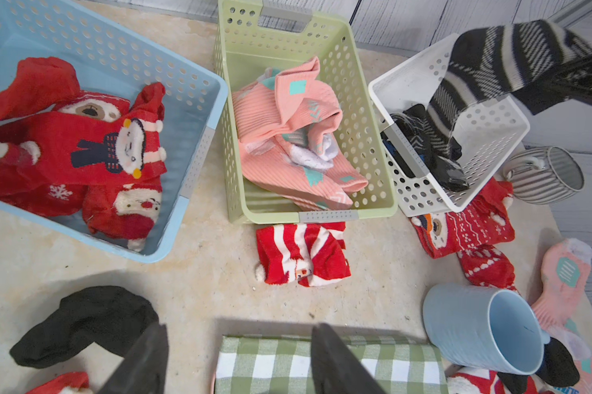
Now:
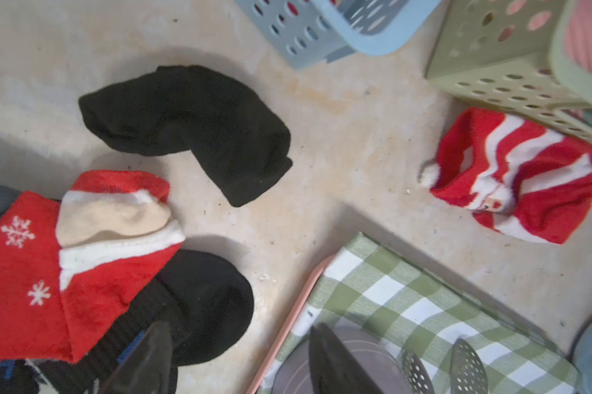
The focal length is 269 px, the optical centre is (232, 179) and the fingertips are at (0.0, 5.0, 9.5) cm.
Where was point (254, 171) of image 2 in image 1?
[136, 335]
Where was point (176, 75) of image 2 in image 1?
[71, 303]
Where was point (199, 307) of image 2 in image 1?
out of view
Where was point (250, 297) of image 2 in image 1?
out of view
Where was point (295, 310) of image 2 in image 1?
out of view
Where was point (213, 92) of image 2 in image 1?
[99, 299]
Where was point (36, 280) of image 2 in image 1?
out of view
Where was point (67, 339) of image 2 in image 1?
out of view
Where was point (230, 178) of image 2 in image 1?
[124, 347]
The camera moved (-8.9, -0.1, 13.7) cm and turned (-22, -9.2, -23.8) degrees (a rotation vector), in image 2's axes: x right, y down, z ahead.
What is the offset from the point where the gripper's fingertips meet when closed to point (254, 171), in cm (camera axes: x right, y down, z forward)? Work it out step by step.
In image 1: (136, 335)
Lens distortion: small
Without the rotation = (136, 335) rotated by (22, 9.2, 23.8) degrees = (162, 181)
Parallax in x = 162 - 254 = -92 px
Pixels from centre = 162 - 232 = -70 px
Depth = (focal length · move right - pixels from centre · move ahead) / parallax = (269 · (-8.9) - (-70) · 13.7) / (-92) = (-2394.1 - (-959)) / (-92) = -1435.1 / (-92) = 15.6 cm
Right of the camera = (x - centre x) · depth / focal length = (254 - 232) · 15.6 / 269 = 1.3 cm
Down from the camera = (y - centre y) · depth / focal length = (171 - 179) · 15.6 / 269 = -0.5 cm
From the fingertips = (right, down, depth) - fingertips = (1.3, -0.5, 15.6) - (0.0, 5.0, 9.5) = (1.3, -5.5, 6.1) cm
Between the fingers? no
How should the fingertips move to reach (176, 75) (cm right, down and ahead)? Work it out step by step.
In image 1: (71, 303)
Lens distortion: small, but non-square pixels can throw off triangulation
Estimated depth ≈ 15.6 cm
Right of the camera ≈ -3.2 cm
Down from the camera ≈ -5.6 cm
From the fingertips = (right, down, depth) - fingertips = (-3.2, -5.6, 15.6) - (0.0, 5.0, 9.5) = (-3.2, -10.6, 6.1) cm
Between the fingers? no
